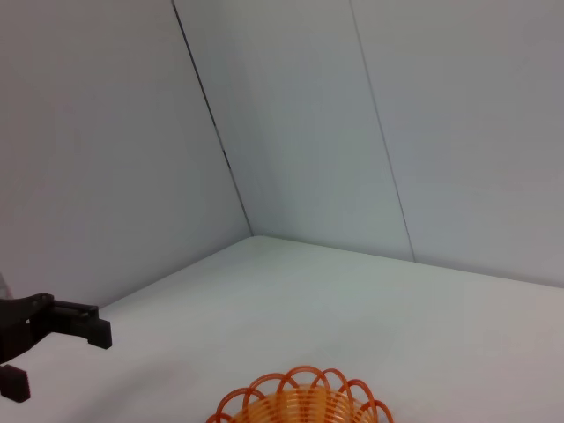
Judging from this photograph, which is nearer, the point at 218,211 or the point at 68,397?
the point at 68,397

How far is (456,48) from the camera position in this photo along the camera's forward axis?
491 millimetres

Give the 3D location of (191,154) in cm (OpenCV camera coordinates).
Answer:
(-17.1, -10.4, 95.0)

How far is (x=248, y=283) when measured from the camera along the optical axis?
2.530 feet

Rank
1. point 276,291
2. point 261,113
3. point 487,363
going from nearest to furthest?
point 487,363 < point 276,291 < point 261,113

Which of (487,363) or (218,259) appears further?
(218,259)

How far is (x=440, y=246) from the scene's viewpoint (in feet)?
2.028

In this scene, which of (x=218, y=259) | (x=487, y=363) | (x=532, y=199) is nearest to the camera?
(x=487, y=363)

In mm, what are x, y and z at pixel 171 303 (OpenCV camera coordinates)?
(-171, 134, 789)

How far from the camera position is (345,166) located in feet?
2.298

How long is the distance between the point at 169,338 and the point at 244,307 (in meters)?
0.100

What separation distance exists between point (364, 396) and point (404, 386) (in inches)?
1.32

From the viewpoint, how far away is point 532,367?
0.407m

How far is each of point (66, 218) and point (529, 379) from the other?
0.702 meters

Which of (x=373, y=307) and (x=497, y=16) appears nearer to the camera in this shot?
(x=497, y=16)

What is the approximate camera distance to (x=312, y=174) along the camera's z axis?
775 millimetres

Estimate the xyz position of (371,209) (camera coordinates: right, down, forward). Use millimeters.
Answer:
(109, -5, 694)

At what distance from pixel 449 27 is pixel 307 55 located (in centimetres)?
22.2

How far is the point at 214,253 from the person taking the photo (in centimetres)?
99.1

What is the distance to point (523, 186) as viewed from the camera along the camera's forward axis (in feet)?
1.624

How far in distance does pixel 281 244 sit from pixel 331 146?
25.2 centimetres

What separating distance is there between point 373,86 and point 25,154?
534 millimetres

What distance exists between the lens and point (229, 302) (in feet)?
2.367
